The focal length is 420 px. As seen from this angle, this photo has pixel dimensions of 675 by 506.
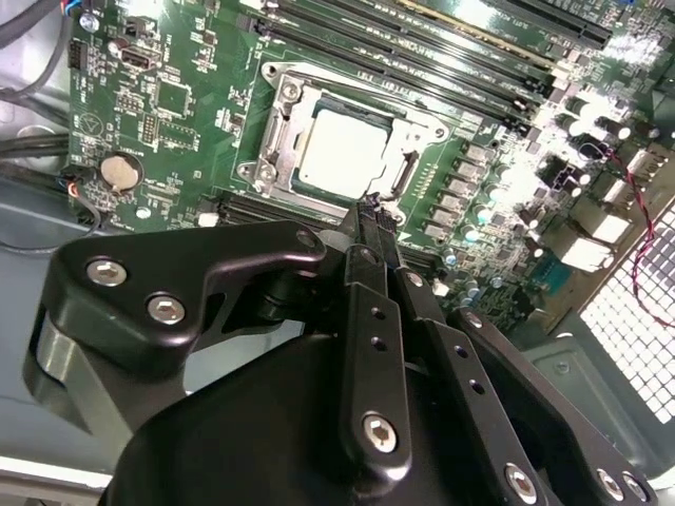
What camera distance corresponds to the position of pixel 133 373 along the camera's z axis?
69 mm

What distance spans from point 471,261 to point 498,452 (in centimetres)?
21.0

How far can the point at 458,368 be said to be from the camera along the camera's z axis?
0.293ft

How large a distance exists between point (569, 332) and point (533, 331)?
2.4 cm

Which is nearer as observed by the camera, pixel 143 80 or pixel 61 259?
pixel 61 259

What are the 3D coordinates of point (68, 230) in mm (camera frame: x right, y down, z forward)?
(-157, -11, 243)

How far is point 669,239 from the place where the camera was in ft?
0.673

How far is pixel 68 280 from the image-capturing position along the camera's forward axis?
0.220 feet

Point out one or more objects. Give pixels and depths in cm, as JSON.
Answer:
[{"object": "square silver-grey cpu", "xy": [344, 148], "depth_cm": 22.1}, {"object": "green circuit board", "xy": [179, 104], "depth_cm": 21.7}]

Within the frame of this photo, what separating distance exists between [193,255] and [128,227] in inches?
7.70

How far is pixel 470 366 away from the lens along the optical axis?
9.3cm

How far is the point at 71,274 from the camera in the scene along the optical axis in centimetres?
6.8

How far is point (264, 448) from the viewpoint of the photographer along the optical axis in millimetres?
62

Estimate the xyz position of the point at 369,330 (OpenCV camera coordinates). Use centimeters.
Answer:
(0.7, 1.7, 8.9)

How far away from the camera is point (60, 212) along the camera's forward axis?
9.83 inches

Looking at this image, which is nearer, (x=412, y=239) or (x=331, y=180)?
(x=331, y=180)

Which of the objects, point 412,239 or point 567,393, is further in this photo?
point 412,239

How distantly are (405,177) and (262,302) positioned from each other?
14.6cm
